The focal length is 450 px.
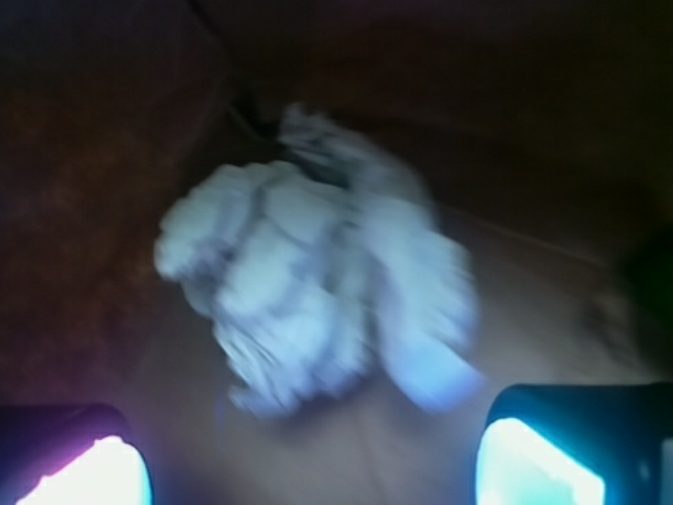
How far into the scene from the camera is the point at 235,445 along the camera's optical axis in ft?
0.316

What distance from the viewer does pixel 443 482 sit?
8.9 centimetres

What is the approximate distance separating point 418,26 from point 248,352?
0.211 feet

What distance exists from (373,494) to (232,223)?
6.5cm

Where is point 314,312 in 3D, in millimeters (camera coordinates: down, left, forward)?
(9, 3, 65)

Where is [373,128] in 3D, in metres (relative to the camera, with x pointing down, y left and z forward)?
(-0.029, -0.009, 0.108)

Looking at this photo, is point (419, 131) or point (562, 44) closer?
point (562, 44)

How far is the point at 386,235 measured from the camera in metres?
0.061

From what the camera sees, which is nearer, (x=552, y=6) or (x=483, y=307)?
(x=552, y=6)

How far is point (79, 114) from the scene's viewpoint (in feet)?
0.255

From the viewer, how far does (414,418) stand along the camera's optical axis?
94 mm

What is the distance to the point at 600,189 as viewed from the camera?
3.97 inches

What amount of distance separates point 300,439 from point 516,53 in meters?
0.088

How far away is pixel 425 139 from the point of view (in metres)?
0.108

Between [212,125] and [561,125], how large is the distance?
74mm

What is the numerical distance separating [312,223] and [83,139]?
5.1cm

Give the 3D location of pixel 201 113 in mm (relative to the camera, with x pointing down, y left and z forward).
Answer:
(-31, 29, 96)

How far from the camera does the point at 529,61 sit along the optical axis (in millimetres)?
86

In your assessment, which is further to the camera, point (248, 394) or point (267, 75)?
point (267, 75)

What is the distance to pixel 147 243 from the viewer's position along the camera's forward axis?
10.4 cm

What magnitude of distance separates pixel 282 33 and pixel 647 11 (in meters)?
0.062
